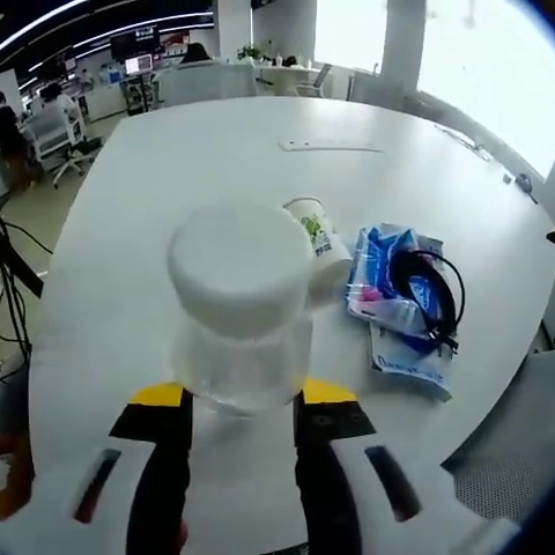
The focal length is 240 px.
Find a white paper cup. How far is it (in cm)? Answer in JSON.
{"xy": [332, 265], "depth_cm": 20.7}
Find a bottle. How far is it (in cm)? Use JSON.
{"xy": [239, 257], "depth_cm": 5.5}
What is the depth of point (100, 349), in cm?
20.7
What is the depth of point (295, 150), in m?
0.459
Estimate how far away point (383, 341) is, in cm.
19.6
